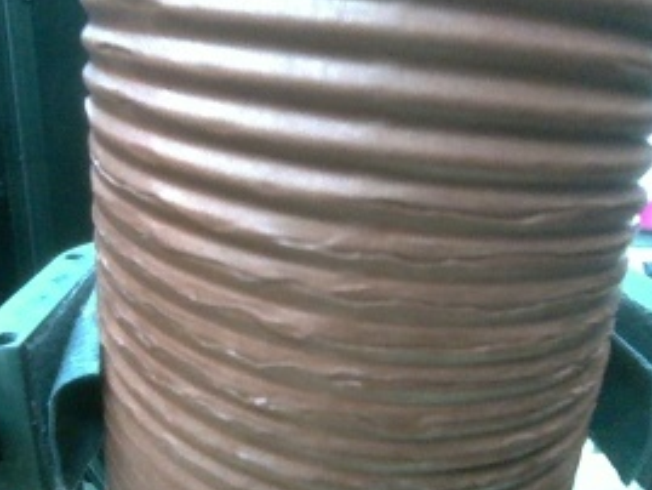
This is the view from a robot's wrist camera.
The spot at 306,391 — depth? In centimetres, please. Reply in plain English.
Its depth is about 5.3 cm.
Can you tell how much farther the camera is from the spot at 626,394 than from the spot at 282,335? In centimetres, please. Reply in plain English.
2.6 cm, approximately.
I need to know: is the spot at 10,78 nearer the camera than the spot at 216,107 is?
No
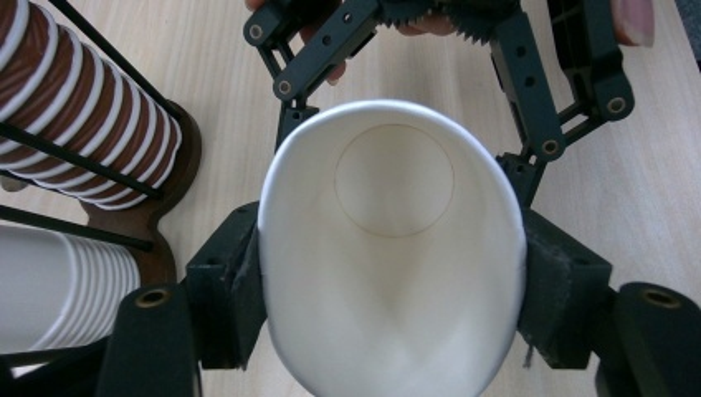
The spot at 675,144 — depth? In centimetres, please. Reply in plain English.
Its depth is about 20.2 cm.
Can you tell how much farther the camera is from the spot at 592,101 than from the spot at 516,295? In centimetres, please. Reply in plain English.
3.8 cm, approximately.
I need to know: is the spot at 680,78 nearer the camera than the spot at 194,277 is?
No
